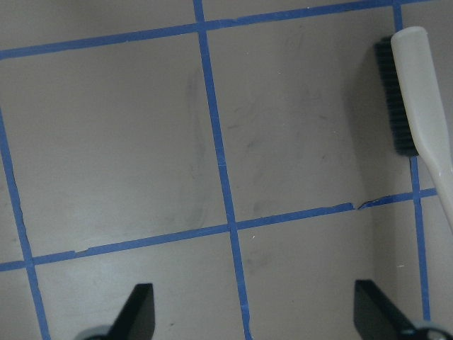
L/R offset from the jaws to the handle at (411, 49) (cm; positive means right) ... 18.0
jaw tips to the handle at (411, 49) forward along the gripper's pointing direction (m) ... 0.204
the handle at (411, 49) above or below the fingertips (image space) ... above
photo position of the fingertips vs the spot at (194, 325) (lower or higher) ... higher
